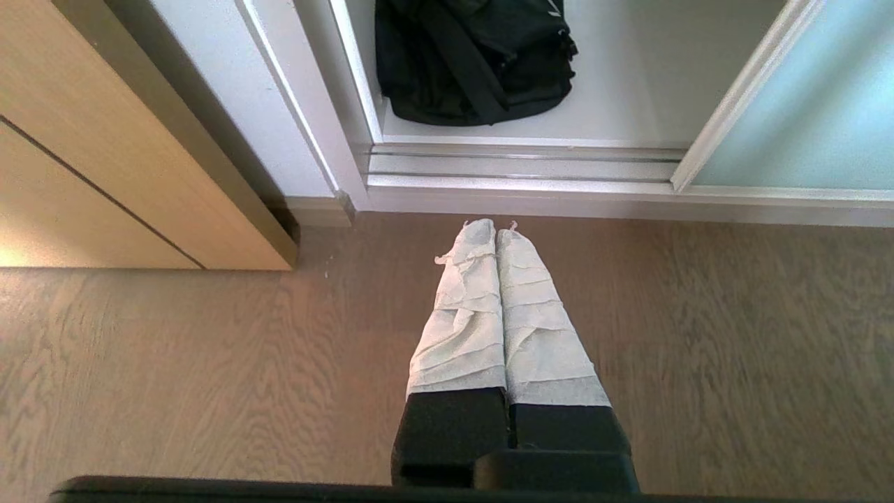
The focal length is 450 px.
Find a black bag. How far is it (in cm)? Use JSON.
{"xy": [473, 54], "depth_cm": 70.5}
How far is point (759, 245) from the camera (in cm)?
78.2
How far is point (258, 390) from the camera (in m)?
0.70
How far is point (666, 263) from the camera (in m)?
0.77
